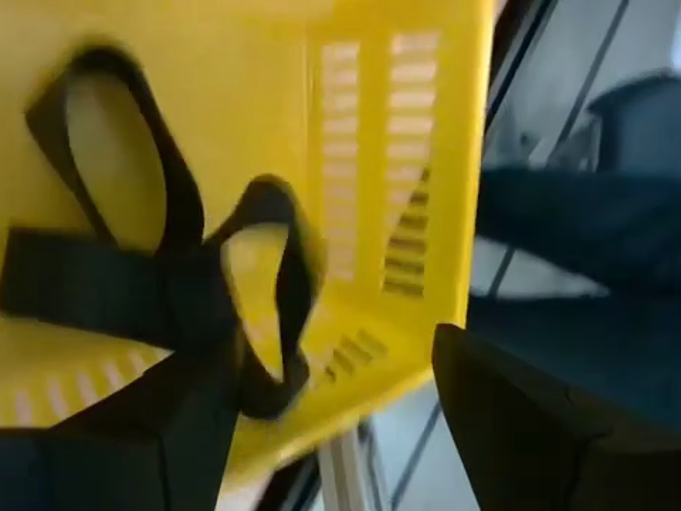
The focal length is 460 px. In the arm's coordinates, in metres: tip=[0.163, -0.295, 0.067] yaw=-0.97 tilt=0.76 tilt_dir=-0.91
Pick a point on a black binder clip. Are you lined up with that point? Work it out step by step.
Black binder clip: at (168, 290)
Going straight down, the gripper lands at: (292, 321)
Gap right in the image: about -0.027 m
Gap up in the image: about 0.011 m
Image right, in the arm's axes = (cos(yaw), sin(yaw)) = (cos(-0.97), sin(-0.97)) = (0.565, -0.825)
Image up, in the arm's axes = (-sin(yaw), cos(yaw)) = (0.825, 0.565)
Move = gap right * image right + gap up * image up = -0.027 * (0.565, -0.825) + 0.011 * (0.825, 0.565) = (-0.006, 0.028) m
Goal = tip + move = (0.163, -0.295) + (-0.006, 0.028) = (0.157, -0.267) m
Distance to move = sqrt((-0.006)^2 + 0.028^2) = 0.029 m
Lined up (within 0.02 m)? 0.029 >= 0.02, so no
